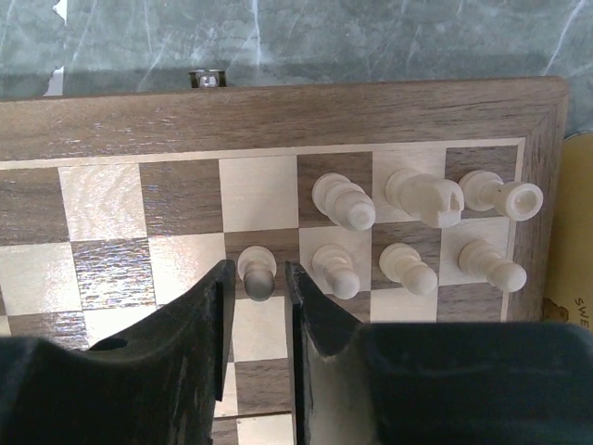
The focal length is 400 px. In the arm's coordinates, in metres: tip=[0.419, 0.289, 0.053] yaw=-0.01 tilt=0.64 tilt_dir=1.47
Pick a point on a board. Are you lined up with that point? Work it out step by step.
Board: pixel (89, 231)
Spot straight below the gripper: (259, 266)
Error right in the picture ~ -0.067 m
Error up in the picture ~ 0.011 m
Picture right, in the arm's axes = (cos(yaw), sin(yaw)) = (cos(-0.01), sin(-0.01)) = (1.000, -0.010)
Picture up, in the arm's axes = (-sin(yaw), cos(yaw)) = (0.010, 1.000)
Move = error right * picture right + error up * picture up = -0.067 * (1.000, -0.010) + 0.011 * (0.010, 1.000) = (-0.067, 0.012) m
Goal = tip + move = (0.419, 0.289) + (-0.067, 0.012) = (0.352, 0.301) m
Length of the move = sqrt((-0.067)**2 + 0.012**2) = 0.068 m
Lined up (within 0.02 m)? 0.068 >= 0.02, so no
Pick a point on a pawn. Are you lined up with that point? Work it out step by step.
Pawn: pixel (482, 261)
Spot straight below the gripper: (259, 266)
Error right in the picture ~ 0.091 m
Error up in the picture ~ -0.002 m
Picture right, in the arm's axes = (cos(yaw), sin(yaw)) = (cos(-0.01), sin(-0.01)) = (1.000, -0.010)
Picture up, in the arm's axes = (-sin(yaw), cos(yaw)) = (0.010, 1.000)
Move = error right * picture right + error up * picture up = 0.091 * (1.000, -0.010) + (-0.002) * (0.010, 1.000) = (0.091, -0.003) m
Goal = tip + move = (0.419, 0.289) + (0.091, -0.003) = (0.510, 0.286) m
Length of the move = sqrt(0.091**2 + (-0.003)**2) = 0.091 m
Lined up (within 0.02 m)? 0.091 >= 0.02, so no
